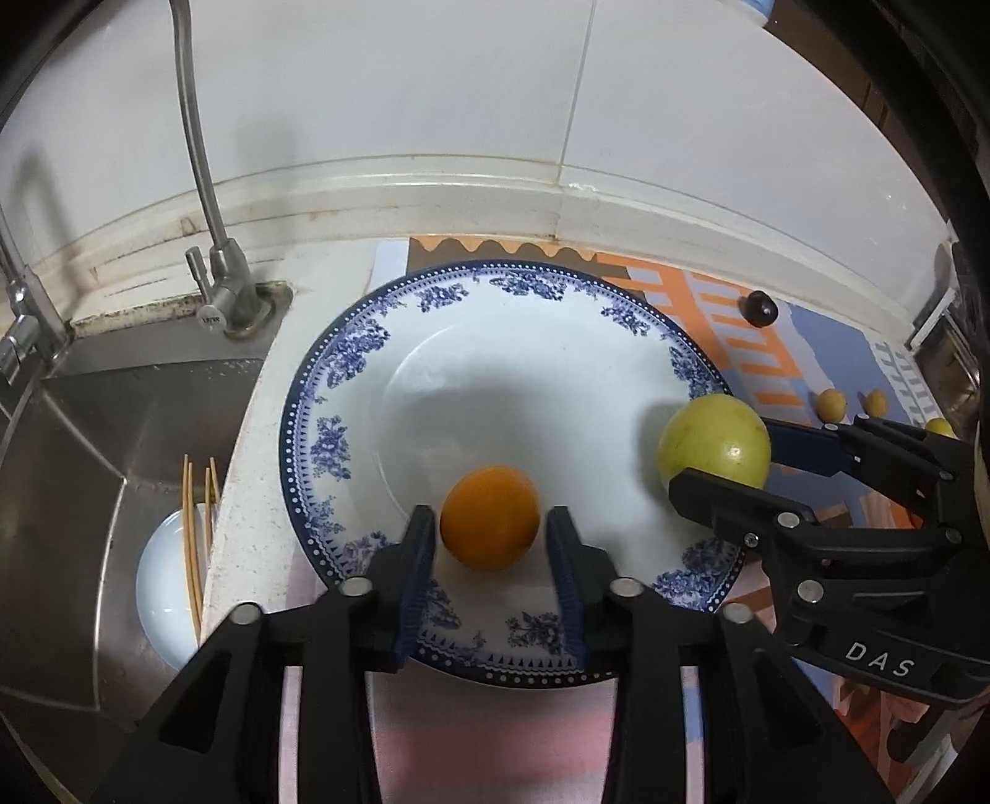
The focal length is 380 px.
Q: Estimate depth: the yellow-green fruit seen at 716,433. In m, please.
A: About 0.117 m.
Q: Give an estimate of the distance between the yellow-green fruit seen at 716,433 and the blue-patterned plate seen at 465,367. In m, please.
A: About 0.114 m.
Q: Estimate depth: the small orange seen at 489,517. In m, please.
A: About 0.110 m.
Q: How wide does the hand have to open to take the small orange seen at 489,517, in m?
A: About 0.030 m.
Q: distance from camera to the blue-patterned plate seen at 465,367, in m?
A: About 0.178 m.
